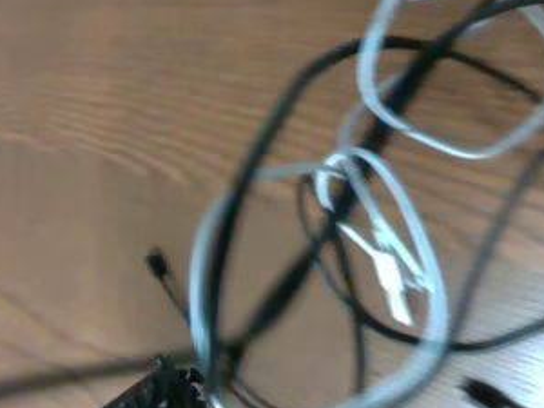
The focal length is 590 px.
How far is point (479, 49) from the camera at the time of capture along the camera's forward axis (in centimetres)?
30.7

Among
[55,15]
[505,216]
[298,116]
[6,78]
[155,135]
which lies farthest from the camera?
[6,78]

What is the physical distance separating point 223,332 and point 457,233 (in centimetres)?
23.1

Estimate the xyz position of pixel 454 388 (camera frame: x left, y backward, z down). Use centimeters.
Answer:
(-10.7, -33.7, 11.0)

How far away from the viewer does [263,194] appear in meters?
0.44

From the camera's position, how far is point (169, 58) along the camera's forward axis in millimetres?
508

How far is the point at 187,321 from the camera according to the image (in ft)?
1.71

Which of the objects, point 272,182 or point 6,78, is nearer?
point 272,182

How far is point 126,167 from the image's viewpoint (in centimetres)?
56.9

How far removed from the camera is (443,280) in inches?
13.21

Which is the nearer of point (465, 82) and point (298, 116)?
point (465, 82)

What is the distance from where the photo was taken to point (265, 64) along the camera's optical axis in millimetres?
429

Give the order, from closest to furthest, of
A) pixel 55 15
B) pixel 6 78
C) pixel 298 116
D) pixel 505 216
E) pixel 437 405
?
pixel 505 216
pixel 437 405
pixel 298 116
pixel 55 15
pixel 6 78

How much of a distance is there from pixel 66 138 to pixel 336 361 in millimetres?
387

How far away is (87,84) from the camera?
0.61 m

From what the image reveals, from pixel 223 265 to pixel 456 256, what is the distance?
20.8 cm

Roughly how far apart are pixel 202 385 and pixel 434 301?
247 mm

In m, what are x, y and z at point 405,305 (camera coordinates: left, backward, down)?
(-0.082, -0.357, 0.063)

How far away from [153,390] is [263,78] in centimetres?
36.1

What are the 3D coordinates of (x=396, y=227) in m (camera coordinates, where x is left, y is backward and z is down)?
(-0.077, -0.357, 0.015)

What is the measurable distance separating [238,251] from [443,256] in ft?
0.59

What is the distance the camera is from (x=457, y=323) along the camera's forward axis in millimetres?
331

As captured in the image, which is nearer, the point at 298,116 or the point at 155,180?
the point at 298,116
